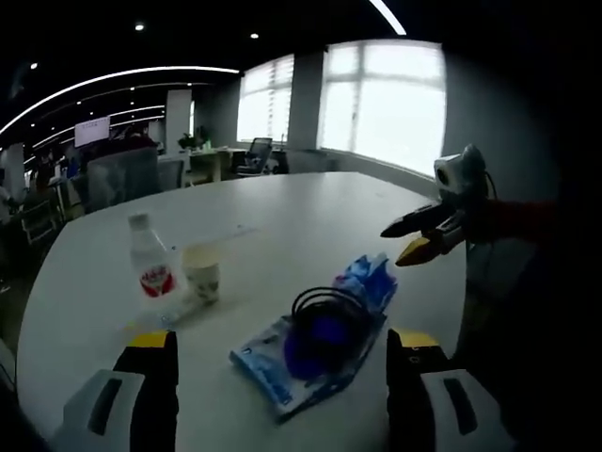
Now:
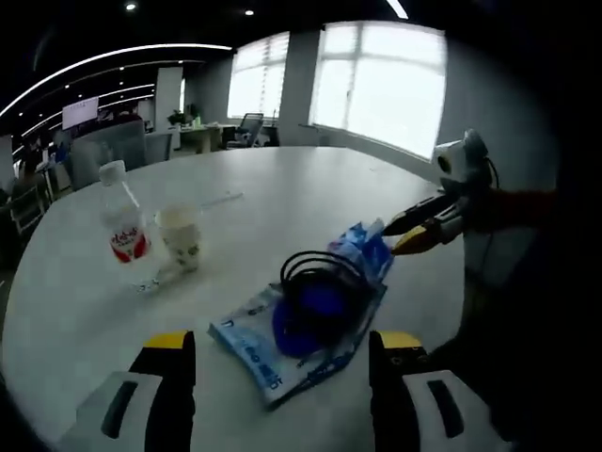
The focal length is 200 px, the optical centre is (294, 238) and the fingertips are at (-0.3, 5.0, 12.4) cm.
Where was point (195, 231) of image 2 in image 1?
[218, 269]
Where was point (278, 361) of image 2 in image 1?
[289, 382]
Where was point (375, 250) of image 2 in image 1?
[378, 282]
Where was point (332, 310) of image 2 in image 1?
[337, 338]
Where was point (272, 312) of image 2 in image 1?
[284, 340]
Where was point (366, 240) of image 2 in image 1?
[369, 274]
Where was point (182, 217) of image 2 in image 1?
[206, 256]
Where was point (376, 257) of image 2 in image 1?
[378, 289]
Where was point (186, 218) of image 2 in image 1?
[210, 258]
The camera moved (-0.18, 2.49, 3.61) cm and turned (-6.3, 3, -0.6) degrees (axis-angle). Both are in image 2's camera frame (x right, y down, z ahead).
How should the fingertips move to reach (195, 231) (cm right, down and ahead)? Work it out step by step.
In image 1: (218, 269)
Lens distortion: too large to triangulate
Depth by eye ≈ 24.2 cm
Right of the camera ≈ -13.1 cm
Down from the camera ≈ -1.0 cm
Offset = (right, down, depth) - fingertips = (-13.1, -1.0, 24.2) - (-0.3, 5.0, 12.4) = (-12.8, -6.0, 11.8) cm
Between the fingers? no
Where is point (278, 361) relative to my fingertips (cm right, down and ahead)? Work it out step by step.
In image 1: (289, 382)
Lens distortion: too large to triangulate
Depth by eye ≈ 18.5 cm
Right of the camera ≈ -1.7 cm
Down from the camera ≈ 13.2 cm
Offset = (right, down, depth) - fingertips = (-1.7, 13.2, 18.5) - (-0.3, 5.0, 12.4) = (-1.4, 8.2, 6.1) cm
Between the fingers? no
